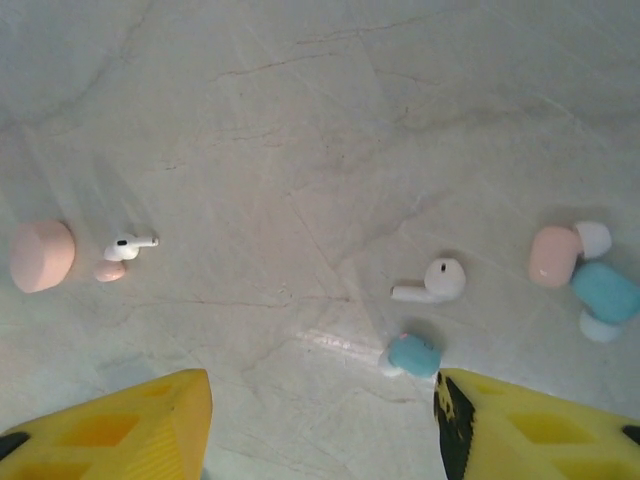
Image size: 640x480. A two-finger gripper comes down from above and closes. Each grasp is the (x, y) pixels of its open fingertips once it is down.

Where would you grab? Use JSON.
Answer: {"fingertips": [[367, 328], [454, 384]]}

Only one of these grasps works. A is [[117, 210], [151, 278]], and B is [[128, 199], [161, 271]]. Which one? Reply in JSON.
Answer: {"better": "A", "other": "slips"}

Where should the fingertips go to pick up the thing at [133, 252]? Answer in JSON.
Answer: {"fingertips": [[114, 212], [158, 278]]}

